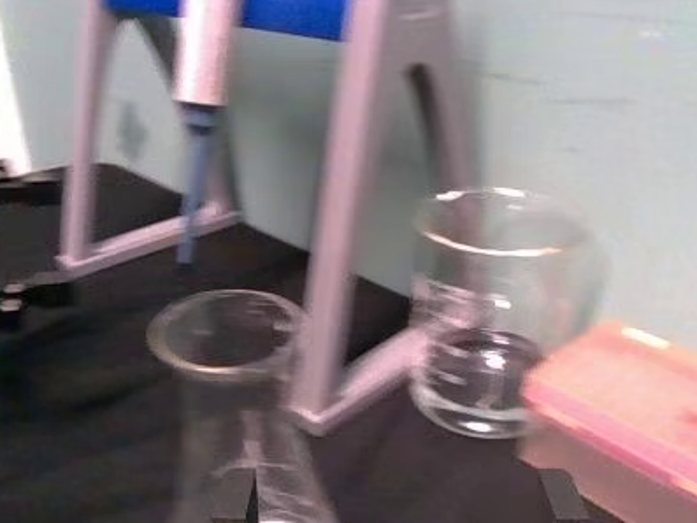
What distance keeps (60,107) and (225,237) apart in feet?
1.365

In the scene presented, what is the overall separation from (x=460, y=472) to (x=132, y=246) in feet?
1.169

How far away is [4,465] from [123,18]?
1.086 ft

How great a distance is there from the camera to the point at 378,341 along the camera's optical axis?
47.2cm

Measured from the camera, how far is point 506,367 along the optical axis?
362 mm

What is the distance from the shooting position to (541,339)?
1.180ft

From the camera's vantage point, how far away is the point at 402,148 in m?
0.487

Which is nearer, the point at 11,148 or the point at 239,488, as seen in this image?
the point at 239,488

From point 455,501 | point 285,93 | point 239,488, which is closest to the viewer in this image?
point 239,488

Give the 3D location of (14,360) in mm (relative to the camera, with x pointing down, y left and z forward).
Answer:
(65, 218, 455)

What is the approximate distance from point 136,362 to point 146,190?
33.8 centimetres

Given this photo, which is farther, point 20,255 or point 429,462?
point 20,255

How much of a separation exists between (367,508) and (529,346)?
0.117 metres

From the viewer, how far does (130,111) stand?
30.66 inches

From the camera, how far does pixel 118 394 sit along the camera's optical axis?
423mm

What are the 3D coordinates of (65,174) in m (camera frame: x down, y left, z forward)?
(-0.097, 0.315, 0.777)

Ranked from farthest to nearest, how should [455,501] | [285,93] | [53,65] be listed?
[53,65], [285,93], [455,501]

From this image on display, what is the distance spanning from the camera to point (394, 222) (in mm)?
518

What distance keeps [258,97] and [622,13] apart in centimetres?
32.8

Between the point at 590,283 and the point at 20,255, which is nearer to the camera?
the point at 590,283

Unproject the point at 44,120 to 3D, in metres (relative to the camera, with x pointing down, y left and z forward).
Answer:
(-0.194, 0.417, 0.959)

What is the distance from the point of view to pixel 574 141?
1.284 feet

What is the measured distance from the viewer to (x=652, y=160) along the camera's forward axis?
0.362 metres
